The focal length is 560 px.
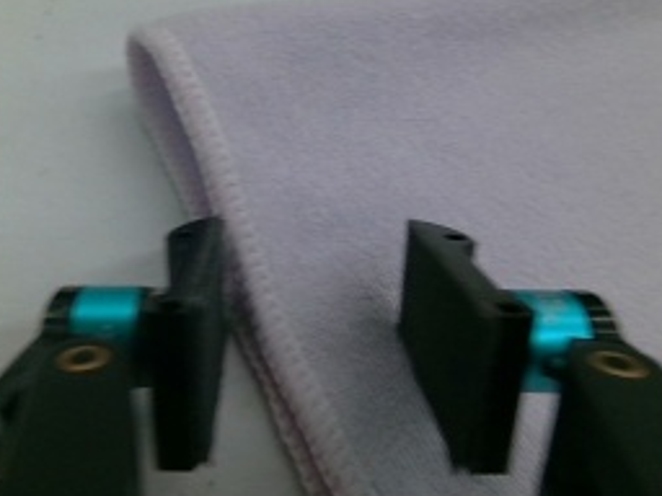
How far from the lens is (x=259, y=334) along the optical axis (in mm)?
88

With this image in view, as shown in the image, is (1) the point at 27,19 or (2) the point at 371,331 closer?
(2) the point at 371,331

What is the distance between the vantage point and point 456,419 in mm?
80

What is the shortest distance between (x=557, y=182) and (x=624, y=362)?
0.244 feet

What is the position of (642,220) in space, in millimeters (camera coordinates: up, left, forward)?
(6, -72, 140)

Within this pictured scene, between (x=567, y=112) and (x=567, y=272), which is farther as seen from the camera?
(x=567, y=112)

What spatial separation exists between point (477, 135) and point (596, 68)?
0.202 ft

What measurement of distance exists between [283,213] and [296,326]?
0.071 feet

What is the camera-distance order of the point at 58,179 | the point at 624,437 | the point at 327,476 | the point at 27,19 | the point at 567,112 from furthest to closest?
the point at 567,112
the point at 27,19
the point at 58,179
the point at 327,476
the point at 624,437

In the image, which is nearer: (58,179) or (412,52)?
(58,179)

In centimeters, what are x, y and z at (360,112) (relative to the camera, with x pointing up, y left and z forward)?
(3.0, -0.6, 12.7)

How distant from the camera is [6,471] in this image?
4.8cm

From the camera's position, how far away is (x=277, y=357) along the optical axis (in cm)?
8.6

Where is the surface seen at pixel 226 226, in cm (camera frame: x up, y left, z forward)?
(0.4, 1.8, 9.2)

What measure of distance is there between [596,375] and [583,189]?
0.082 meters

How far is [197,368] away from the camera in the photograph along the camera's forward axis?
7.0 centimetres

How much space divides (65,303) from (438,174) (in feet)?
0.273

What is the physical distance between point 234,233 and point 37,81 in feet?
0.241

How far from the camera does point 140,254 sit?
0.110 m

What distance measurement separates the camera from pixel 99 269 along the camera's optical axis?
105 mm

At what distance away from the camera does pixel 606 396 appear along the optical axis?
2.62 inches

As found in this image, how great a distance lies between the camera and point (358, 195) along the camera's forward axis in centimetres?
11.3

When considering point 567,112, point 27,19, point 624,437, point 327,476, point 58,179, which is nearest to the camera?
point 624,437
